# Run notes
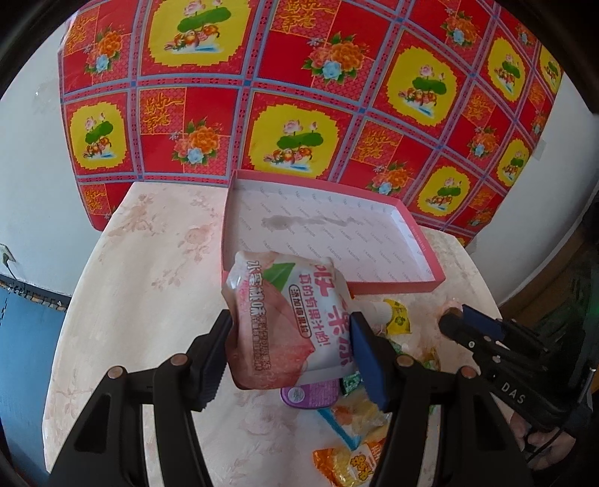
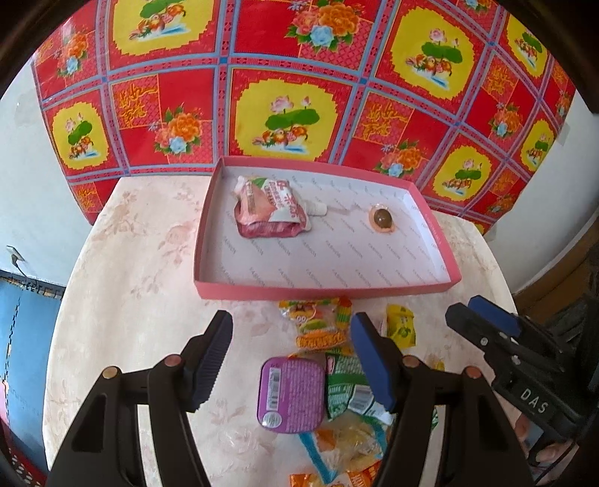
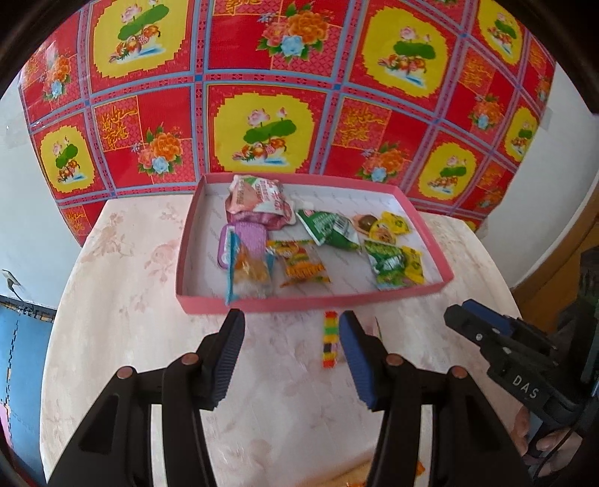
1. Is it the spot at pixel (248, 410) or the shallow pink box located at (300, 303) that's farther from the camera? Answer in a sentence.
The shallow pink box located at (300, 303) is deeper.
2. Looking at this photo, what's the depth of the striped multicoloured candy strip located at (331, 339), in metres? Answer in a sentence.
The striped multicoloured candy strip located at (331, 339) sits about 0.177 m away.
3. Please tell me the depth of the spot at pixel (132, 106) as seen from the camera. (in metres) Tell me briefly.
Close to 0.170 m.
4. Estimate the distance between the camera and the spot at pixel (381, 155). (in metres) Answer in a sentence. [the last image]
That's 0.270 m.
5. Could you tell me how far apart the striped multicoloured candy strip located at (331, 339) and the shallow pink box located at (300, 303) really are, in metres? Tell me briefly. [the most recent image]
0.041 m or so.
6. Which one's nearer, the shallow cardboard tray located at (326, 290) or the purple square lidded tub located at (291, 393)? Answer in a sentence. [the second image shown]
The purple square lidded tub is nearer the lens.
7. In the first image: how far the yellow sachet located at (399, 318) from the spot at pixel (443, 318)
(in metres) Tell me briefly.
approx 0.065 m
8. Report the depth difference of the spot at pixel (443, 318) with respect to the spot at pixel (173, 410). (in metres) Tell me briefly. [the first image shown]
About 0.105 m further away.
